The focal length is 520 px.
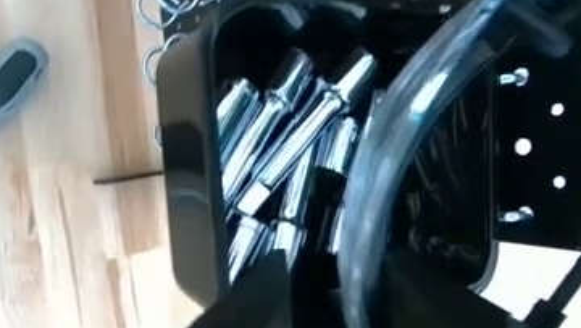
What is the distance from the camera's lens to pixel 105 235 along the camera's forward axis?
1.265ft

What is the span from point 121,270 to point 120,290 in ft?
0.048

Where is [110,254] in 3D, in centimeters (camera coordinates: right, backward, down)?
(-13.5, -38.7, 6.8)

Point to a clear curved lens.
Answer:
(404, 136)

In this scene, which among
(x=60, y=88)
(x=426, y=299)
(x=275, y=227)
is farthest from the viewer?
(x=60, y=88)

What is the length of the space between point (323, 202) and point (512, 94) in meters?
0.081

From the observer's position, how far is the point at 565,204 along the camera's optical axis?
18.5 centimetres

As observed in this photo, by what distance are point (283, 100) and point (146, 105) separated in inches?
9.44

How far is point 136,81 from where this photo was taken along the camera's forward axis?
1.312ft

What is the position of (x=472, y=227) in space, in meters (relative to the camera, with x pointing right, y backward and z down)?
(0.066, -0.188, 0.023)

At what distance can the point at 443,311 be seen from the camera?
7.5 cm

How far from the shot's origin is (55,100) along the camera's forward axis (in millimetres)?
363

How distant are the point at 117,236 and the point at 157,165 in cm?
6.3

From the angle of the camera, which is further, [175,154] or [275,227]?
[275,227]

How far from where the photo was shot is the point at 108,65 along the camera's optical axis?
0.387 metres

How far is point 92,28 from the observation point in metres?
0.379

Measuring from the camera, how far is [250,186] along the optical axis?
0.187m

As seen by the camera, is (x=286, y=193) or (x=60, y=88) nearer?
(x=286, y=193)
